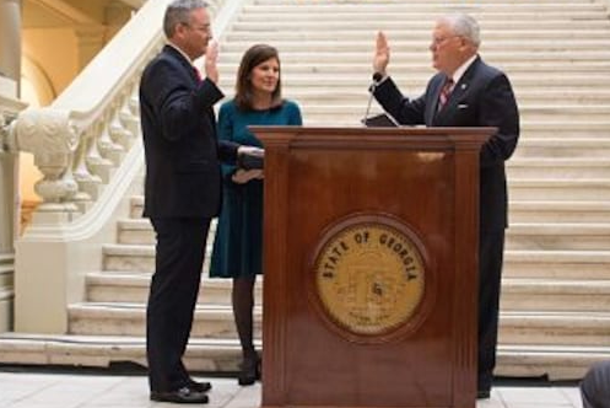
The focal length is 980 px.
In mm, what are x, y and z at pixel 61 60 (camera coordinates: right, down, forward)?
(-4236, -2493, 17198)

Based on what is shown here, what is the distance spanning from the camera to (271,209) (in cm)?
360

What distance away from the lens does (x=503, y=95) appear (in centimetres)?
416

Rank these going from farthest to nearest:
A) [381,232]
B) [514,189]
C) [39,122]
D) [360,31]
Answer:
[360,31] → [514,189] → [39,122] → [381,232]

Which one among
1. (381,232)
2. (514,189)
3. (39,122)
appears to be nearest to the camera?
(381,232)

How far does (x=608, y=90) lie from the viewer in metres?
7.77

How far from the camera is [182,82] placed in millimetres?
4076

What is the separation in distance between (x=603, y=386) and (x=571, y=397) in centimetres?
199

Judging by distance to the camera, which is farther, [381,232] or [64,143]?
[64,143]

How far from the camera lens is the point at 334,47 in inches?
360

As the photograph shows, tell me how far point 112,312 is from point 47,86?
1290 centimetres

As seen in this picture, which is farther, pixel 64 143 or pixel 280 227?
pixel 64 143

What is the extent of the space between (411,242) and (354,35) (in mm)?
6184

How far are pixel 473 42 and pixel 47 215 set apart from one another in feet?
8.01

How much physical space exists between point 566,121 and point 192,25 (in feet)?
13.0

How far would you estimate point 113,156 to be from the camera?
20.6ft

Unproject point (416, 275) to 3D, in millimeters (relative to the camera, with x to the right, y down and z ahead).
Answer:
(410, 263, 3603)

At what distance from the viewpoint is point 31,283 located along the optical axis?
514 centimetres

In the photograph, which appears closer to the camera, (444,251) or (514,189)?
(444,251)

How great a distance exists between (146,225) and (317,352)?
2593mm

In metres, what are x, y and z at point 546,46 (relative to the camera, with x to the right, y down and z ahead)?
(2.18, -1.42, 8.83)

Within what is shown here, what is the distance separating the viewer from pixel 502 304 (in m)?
5.30

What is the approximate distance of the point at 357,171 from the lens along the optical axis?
361cm
